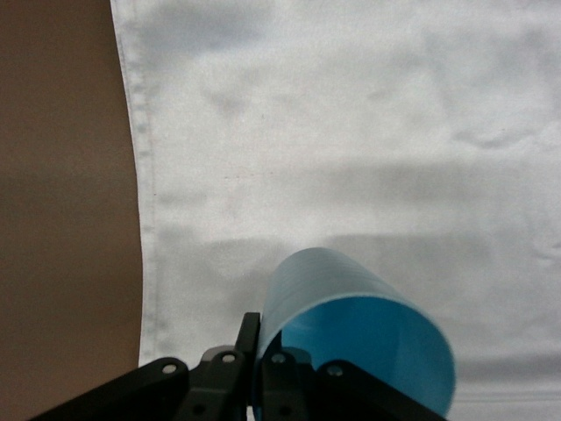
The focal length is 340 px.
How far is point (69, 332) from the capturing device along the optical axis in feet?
0.810

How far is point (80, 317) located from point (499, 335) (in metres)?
0.315

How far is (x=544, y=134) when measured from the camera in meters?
0.248

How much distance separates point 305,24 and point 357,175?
0.356 feet

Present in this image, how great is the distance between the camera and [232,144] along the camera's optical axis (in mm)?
236

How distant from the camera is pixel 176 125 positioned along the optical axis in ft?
0.758

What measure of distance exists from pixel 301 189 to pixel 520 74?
0.178 m

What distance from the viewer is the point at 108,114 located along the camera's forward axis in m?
0.233

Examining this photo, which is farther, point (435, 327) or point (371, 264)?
point (371, 264)

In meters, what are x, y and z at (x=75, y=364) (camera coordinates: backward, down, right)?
(-0.250, 0.111, -0.154)

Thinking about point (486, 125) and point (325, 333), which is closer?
point (325, 333)

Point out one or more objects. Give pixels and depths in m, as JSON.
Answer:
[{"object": "blue cup", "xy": [351, 338], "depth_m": 0.189}]

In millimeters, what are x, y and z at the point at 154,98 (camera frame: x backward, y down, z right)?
(-225, -77, -85)

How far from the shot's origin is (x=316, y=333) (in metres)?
0.199

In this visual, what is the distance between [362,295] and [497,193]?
0.621 ft

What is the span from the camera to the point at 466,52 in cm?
23.8

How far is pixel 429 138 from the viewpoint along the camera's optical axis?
24.4 cm

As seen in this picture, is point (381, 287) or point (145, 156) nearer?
point (381, 287)
